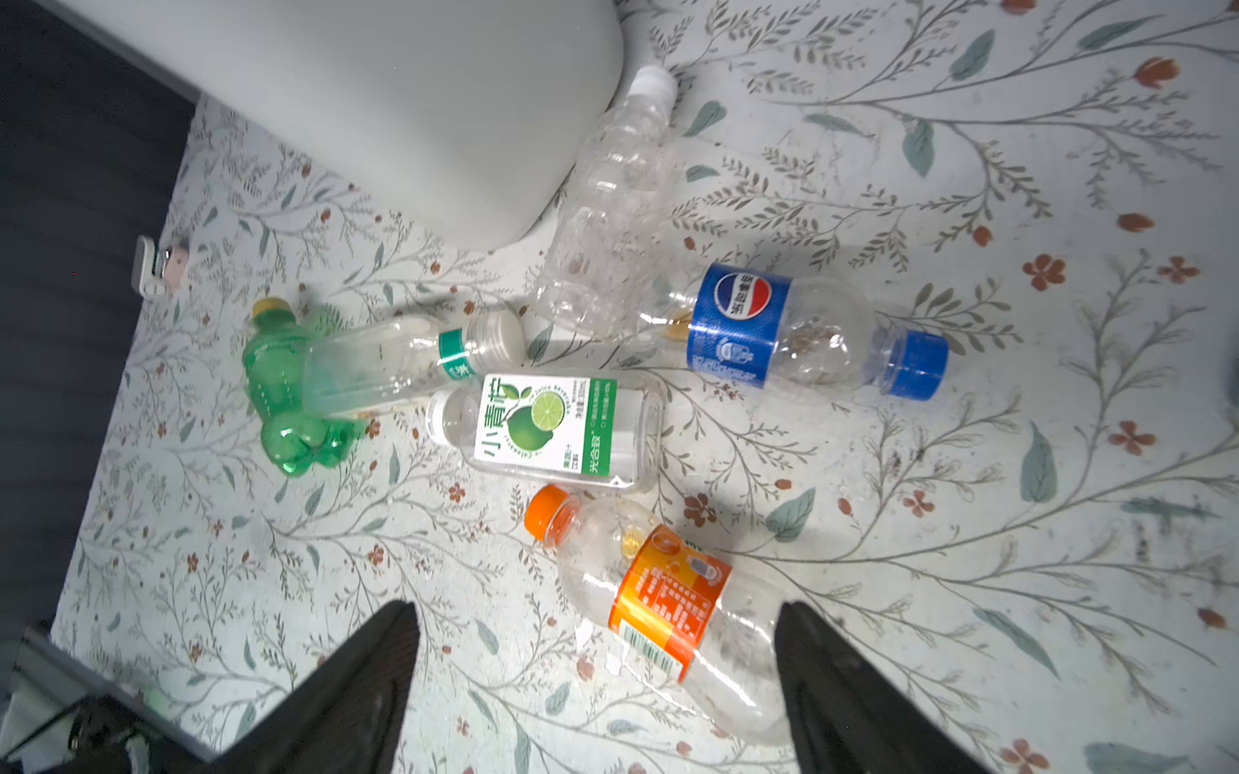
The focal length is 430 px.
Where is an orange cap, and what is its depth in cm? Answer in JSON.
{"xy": [548, 501], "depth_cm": 25.1}
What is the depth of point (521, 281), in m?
0.341
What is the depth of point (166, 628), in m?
0.429
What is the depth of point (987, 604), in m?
0.201
